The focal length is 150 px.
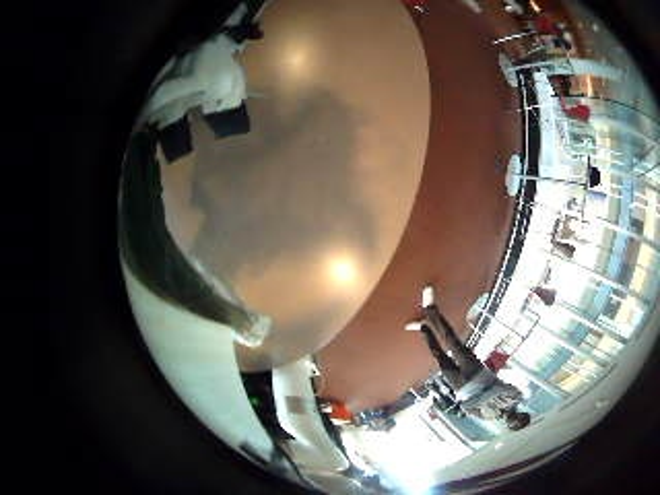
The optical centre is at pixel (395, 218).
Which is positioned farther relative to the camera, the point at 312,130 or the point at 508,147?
the point at 508,147

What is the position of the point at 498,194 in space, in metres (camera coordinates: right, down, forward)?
(1.296, -0.293, 1.733)

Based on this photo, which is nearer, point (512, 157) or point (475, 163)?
point (475, 163)

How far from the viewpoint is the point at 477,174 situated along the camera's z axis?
1.442m

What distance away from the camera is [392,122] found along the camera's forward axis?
15.7cm

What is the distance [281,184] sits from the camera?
0.125 metres

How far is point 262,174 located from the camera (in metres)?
0.113

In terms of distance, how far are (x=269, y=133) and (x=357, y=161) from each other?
94mm

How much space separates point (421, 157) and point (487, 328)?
3373 millimetres

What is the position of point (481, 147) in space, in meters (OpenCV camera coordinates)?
(0.887, -0.730, 1.390)

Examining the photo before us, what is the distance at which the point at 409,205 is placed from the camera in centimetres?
19.7

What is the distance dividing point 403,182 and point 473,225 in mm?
1645

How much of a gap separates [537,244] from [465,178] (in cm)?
160.7

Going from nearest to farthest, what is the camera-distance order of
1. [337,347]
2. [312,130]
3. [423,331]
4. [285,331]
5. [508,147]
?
1. [312,130]
2. [285,331]
3. [337,347]
4. [423,331]
5. [508,147]

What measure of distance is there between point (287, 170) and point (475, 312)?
3191mm

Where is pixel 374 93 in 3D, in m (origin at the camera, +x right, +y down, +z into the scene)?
(-0.023, -0.135, 0.138)

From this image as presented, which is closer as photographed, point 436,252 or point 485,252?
point 436,252

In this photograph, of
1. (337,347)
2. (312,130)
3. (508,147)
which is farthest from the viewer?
(508,147)

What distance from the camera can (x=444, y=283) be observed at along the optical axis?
1598mm

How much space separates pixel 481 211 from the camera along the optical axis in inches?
63.67

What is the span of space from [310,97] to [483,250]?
86.52 inches

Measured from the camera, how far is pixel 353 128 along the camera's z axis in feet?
0.463

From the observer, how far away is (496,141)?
1.499m
